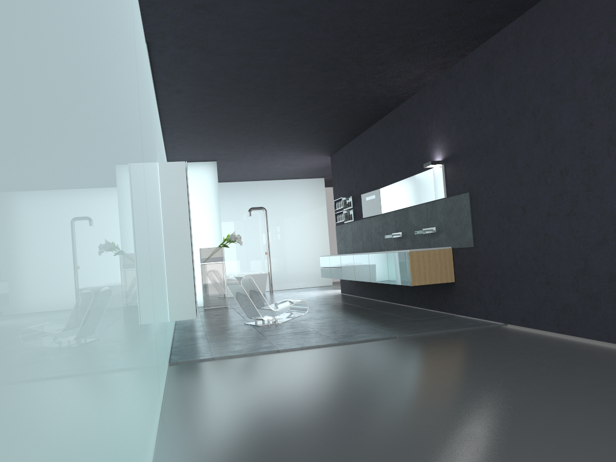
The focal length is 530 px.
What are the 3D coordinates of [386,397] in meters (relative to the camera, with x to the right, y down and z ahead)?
(0.61, 1.20, 4.14)

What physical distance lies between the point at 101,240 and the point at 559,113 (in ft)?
18.1

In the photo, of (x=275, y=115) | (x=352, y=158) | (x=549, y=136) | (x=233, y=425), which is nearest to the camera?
(x=233, y=425)

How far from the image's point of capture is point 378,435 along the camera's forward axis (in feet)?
10.9

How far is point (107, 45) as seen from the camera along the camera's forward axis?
7.76ft

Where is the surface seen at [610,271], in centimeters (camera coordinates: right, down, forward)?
(301, 29, 532)

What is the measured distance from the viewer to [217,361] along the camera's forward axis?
6192 millimetres

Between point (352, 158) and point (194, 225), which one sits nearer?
point (352, 158)

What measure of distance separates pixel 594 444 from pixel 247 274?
15185 millimetres

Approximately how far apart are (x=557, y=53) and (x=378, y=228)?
19.8ft

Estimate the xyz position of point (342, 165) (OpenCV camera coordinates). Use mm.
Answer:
(889, -1992, 13710)

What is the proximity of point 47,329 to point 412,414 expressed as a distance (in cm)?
308

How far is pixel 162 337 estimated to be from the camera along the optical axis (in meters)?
5.21

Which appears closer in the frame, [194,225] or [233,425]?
[233,425]

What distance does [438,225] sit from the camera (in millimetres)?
8759

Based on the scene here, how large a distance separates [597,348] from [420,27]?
4.15 metres

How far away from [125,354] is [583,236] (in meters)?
5.05

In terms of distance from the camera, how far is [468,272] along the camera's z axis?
7.99 m

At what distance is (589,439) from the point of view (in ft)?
9.77

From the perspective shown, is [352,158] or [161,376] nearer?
[161,376]

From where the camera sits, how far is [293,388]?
15.2 feet

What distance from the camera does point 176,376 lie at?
5501 mm

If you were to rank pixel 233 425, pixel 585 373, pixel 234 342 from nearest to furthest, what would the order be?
pixel 233 425 → pixel 585 373 → pixel 234 342
